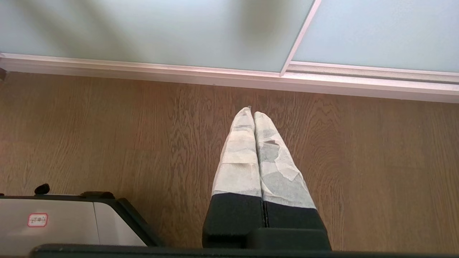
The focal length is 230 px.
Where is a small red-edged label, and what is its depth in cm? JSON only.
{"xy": [37, 219], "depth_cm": 41.2}
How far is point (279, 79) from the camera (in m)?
0.706
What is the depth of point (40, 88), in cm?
73.7
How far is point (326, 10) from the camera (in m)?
0.433
